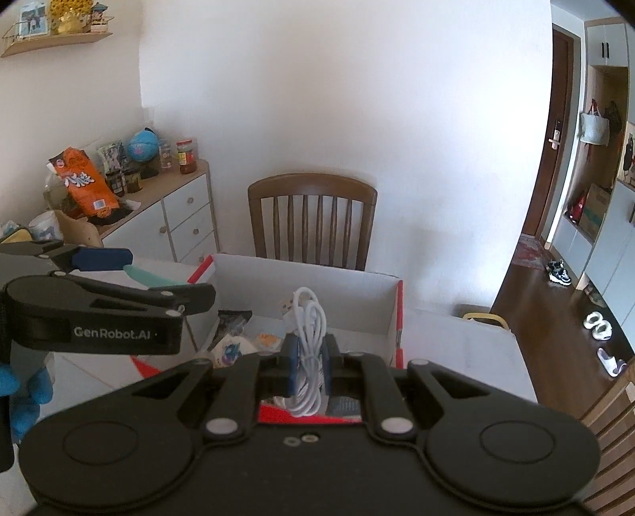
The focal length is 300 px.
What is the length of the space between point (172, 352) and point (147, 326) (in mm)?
17

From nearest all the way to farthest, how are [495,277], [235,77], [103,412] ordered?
[103,412]
[235,77]
[495,277]

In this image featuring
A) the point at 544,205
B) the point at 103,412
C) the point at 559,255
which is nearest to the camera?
the point at 103,412

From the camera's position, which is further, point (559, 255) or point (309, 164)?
point (559, 255)

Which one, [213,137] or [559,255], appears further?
[559,255]

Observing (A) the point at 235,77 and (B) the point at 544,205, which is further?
(B) the point at 544,205

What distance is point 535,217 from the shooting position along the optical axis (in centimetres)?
232.3

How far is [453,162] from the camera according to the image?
894mm

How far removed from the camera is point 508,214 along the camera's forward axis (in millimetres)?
919

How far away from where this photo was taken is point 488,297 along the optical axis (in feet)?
3.651

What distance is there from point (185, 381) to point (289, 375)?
3.4 cm

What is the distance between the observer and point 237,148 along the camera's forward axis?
3.508 feet

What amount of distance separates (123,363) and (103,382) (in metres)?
0.049

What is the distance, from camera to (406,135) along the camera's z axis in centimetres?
89.3

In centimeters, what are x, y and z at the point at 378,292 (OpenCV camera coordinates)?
(8.3, 4.7, 39.3)

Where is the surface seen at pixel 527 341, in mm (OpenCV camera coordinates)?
(1201, 461, 1313)

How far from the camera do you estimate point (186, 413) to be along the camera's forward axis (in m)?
0.059

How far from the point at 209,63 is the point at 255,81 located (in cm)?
21.9

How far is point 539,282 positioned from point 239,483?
7.989 feet

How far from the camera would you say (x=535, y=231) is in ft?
7.870

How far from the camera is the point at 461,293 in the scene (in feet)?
3.751

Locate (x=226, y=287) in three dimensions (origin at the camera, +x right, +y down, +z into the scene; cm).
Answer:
(-14.4, 4.6, 44.6)

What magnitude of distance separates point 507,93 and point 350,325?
2.939ft
